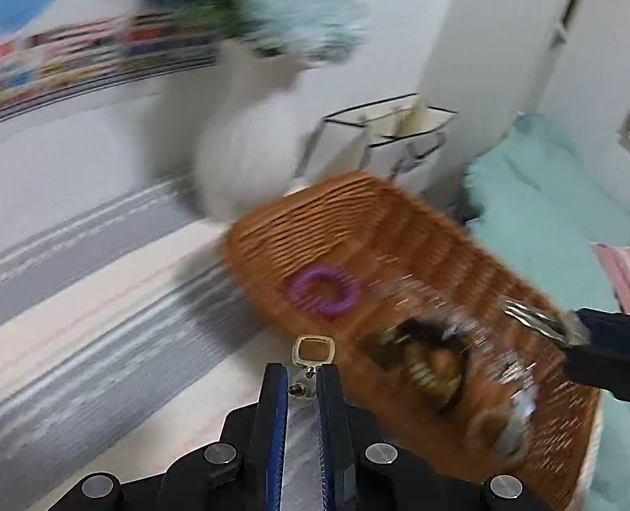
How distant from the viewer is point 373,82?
612 mm

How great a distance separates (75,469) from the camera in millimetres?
184

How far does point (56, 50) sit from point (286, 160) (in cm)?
20.7

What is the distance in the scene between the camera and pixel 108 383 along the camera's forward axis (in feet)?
0.758

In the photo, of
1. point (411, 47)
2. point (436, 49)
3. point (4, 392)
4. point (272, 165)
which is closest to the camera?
point (4, 392)

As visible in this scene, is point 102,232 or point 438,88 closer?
point 102,232

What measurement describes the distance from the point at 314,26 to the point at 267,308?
0.186m

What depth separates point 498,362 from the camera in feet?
0.987

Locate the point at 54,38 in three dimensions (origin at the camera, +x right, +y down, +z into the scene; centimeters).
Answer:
(-17.9, -15.3, 20.5)

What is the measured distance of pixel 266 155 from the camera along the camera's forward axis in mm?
313

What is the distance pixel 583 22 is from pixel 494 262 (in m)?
1.209

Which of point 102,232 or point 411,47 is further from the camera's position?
point 411,47

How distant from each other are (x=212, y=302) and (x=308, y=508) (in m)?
0.169

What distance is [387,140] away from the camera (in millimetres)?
505

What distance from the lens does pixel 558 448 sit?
0.218m

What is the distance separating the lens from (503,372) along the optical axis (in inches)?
11.62

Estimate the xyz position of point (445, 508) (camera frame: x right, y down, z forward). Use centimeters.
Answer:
(2.5, 4.7, 6.1)
